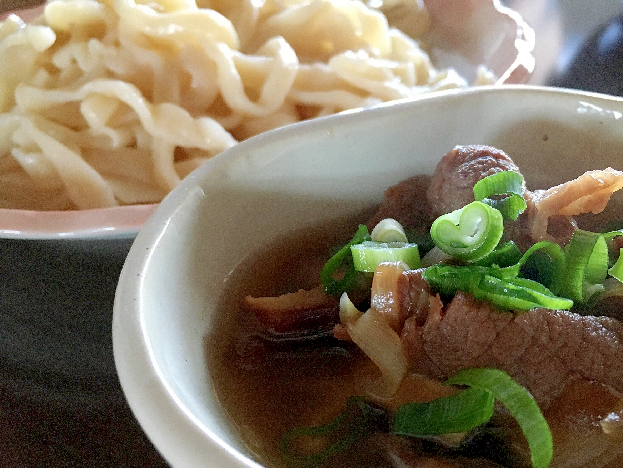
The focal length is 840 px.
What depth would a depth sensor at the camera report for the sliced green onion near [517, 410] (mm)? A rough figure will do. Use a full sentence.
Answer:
The z-distance from the camera to the sliced green onion near [517, 410] is 139 mm.
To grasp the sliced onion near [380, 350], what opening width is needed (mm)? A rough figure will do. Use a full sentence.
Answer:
The width across the sliced onion near [380, 350] works out to 7 mm.
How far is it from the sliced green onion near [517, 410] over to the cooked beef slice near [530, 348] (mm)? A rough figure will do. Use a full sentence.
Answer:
The distance of the sliced green onion near [517, 410] from the cooked beef slice near [530, 348] is about 16 mm.
